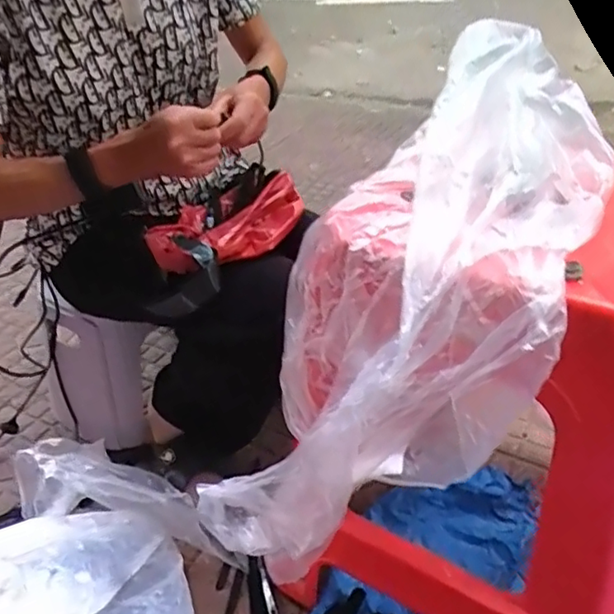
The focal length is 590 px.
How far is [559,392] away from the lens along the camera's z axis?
0.428m

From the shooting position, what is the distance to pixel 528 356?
16.01 inches

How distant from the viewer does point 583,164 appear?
1.565ft

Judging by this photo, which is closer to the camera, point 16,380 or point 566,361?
point 566,361

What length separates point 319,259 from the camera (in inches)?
20.53

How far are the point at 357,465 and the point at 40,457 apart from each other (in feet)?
1.593

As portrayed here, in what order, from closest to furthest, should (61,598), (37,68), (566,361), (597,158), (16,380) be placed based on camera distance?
1. (566,361)
2. (597,158)
3. (61,598)
4. (37,68)
5. (16,380)

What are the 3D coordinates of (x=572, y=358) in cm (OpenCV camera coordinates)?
(18.7, 3.6, 41.7)

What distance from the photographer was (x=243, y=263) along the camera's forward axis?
697 mm

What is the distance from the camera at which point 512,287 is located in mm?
422

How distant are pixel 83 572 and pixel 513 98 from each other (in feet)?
2.060

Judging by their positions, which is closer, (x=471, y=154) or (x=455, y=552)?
(x=471, y=154)

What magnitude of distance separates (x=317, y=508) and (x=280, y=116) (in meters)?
2.038

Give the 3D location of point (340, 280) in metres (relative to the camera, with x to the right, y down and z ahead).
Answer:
(0.028, -0.023, 0.503)

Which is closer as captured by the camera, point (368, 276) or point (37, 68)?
point (368, 276)

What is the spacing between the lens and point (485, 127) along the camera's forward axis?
49.3cm

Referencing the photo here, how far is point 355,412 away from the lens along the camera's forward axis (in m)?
0.452

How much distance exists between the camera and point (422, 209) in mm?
461

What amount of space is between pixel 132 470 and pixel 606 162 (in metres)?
0.663

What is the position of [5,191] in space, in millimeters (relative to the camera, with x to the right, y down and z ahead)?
(-346, -133, 681)

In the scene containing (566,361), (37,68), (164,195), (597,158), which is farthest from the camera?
(164,195)

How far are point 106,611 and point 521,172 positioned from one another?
2.041ft

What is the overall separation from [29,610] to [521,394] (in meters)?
0.510
